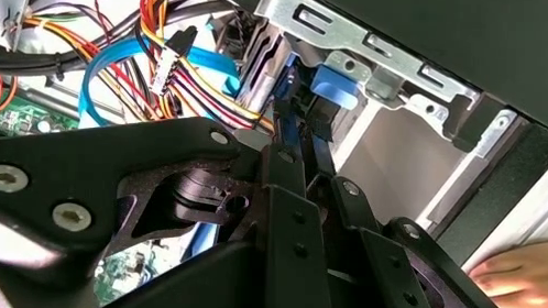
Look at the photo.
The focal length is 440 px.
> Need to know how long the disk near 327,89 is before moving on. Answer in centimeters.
1.8 cm
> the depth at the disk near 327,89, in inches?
6.2 in
